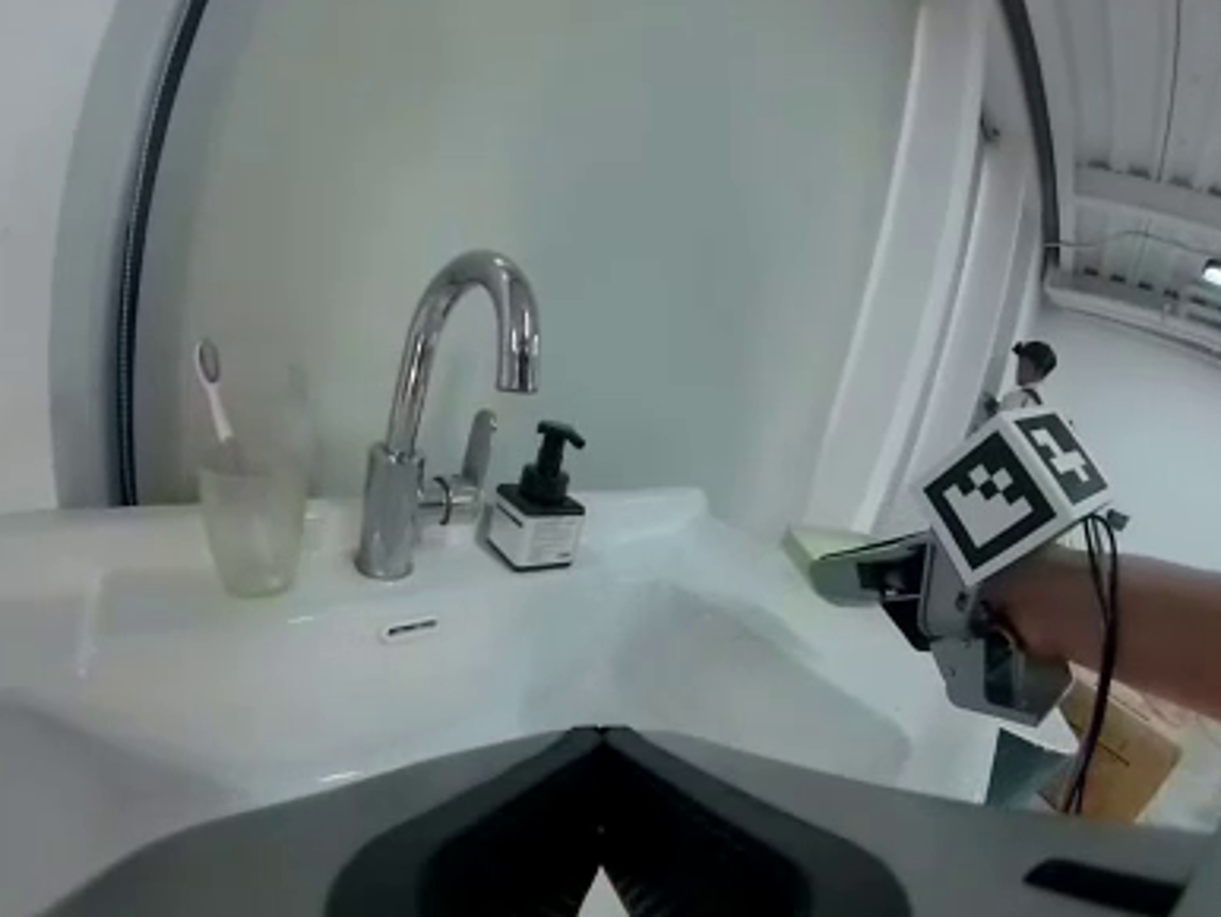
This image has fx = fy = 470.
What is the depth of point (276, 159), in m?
0.36
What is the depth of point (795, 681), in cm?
41.6
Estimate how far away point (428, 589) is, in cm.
38.4
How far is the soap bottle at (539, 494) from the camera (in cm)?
43.8
